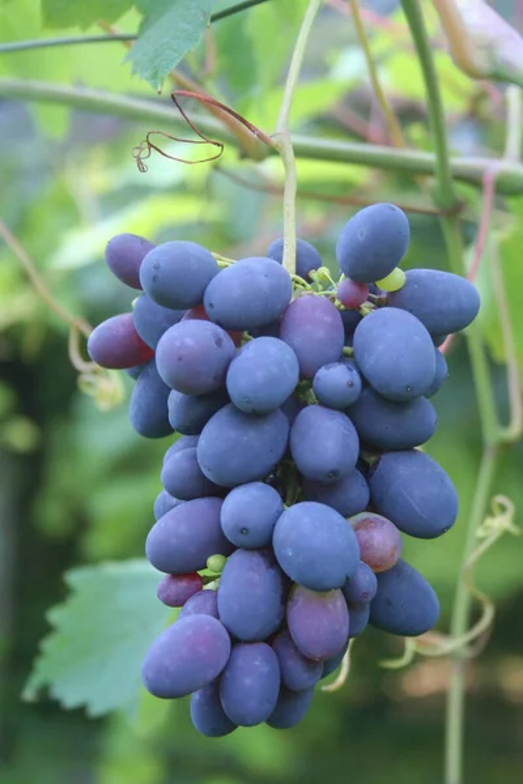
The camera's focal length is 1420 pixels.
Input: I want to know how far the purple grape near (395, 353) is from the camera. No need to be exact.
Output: 0.37 m
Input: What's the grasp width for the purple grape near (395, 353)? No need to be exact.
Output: 0.02 m
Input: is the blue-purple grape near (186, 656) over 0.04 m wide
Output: nope
